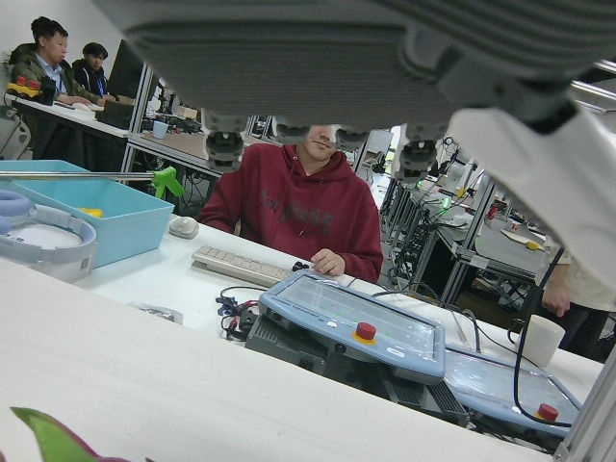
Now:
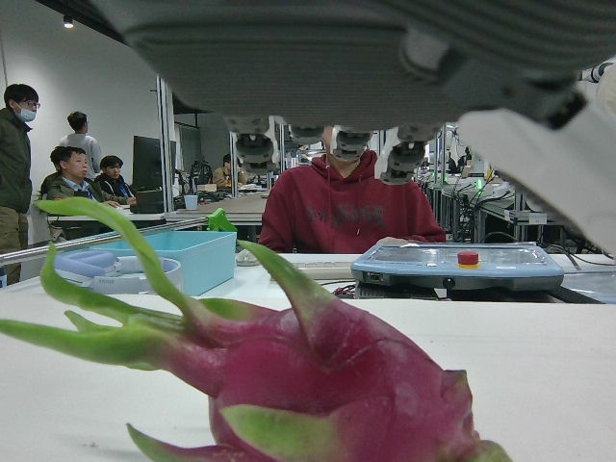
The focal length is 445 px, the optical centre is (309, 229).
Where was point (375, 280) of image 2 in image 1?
[276, 320]
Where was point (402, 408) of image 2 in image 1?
out of view
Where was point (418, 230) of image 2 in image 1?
[358, 248]
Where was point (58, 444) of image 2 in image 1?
out of view
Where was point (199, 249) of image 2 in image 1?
[125, 220]
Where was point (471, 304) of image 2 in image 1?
[342, 389]
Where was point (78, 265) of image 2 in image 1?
out of view
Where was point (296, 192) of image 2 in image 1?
[257, 172]
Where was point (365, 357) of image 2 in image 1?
out of view
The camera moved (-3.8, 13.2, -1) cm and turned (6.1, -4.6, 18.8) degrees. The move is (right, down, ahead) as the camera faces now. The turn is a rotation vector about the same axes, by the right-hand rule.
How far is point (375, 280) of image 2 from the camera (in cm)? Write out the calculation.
Same point in image 1: (276, 320)
Lens distortion: small
Corrected for the turn = (276, 320) rotated by (-6.1, 4.6, -18.8) degrees = (351, 370)
Shift in y = 370 - 280 = 90 px
Pixels from centre = 370 - 229 = 141 px
Depth = (focal length · move down - pixels from centre · move ahead) / shift = (445 · 13.2 - 141 · (-1)) / 90 = (5874 - (-141)) / 90 = 6015 / 90 = 66.8 cm
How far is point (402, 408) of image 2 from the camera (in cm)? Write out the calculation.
Same point in image 1: out of view, so can't triangulate
Depth by eye ≈ 16.9 cm
